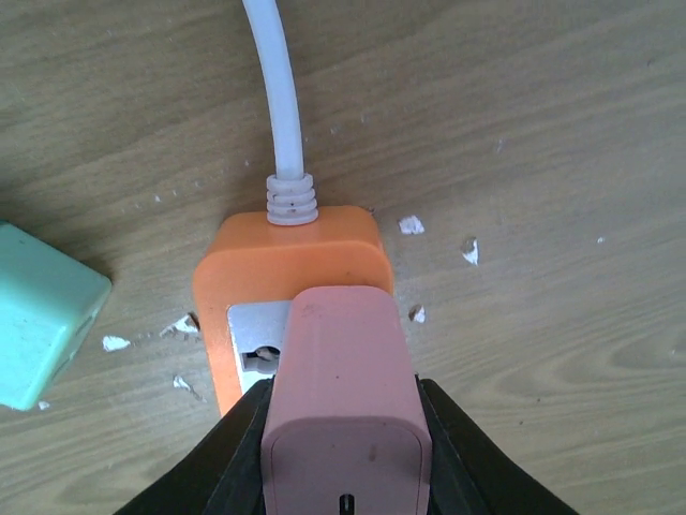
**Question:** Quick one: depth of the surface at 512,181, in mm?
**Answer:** 126 millimetres

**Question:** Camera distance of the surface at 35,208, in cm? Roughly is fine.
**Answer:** 12 centimetres

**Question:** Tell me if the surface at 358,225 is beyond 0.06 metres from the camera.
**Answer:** yes

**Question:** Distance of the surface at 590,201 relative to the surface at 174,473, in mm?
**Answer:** 132 millimetres

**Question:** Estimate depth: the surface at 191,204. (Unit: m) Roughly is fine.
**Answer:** 0.12 metres

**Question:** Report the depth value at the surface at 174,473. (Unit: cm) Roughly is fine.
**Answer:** 6 centimetres

